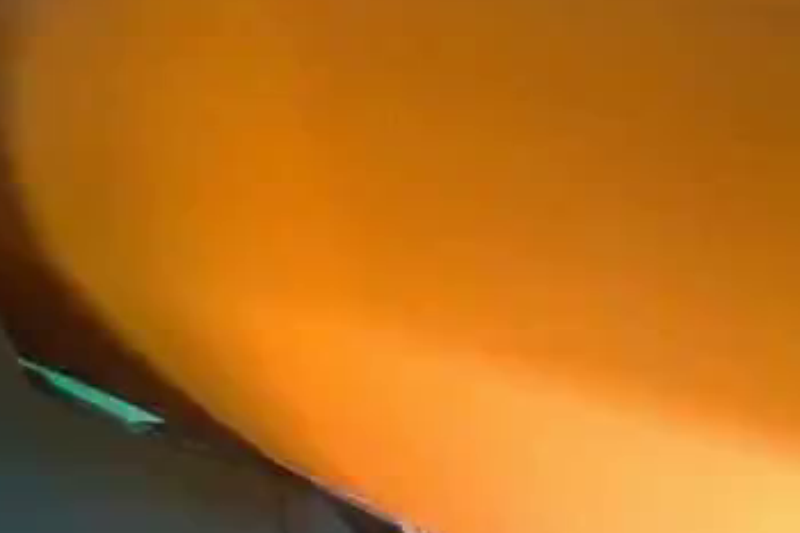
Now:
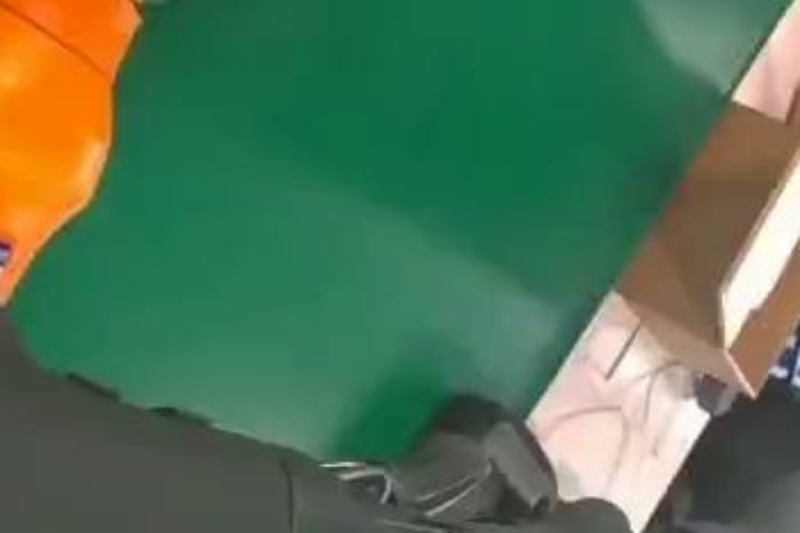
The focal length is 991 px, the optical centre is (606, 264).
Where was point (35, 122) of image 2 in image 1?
out of view
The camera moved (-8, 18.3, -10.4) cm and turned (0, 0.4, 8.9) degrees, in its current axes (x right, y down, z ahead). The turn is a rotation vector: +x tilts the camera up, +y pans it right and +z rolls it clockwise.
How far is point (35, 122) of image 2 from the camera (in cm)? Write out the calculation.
In image 1: out of view, so can't triangulate
Depth by eye ≈ 28.6 cm
